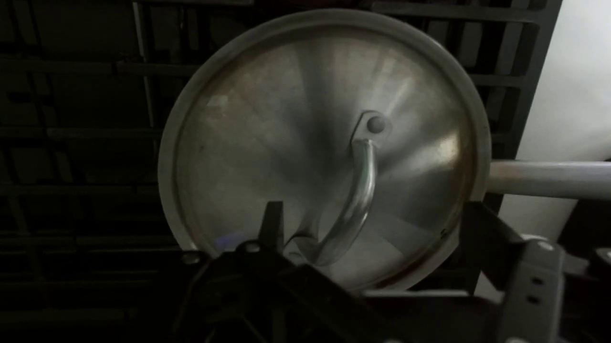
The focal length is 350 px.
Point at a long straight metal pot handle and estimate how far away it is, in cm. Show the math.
Pixel: (574, 180)
Edge pixels: (548, 197), (550, 162)
Span in the image = √((550 - 548)² + (197 - 162)²) = 35 px
True span ≈ 2.2 cm
Distance = focal length · true span / span in the image = 350 · 2.2 / 35 = 22.0 cm
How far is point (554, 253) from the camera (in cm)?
11.2
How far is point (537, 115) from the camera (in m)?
0.333
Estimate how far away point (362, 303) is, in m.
0.081
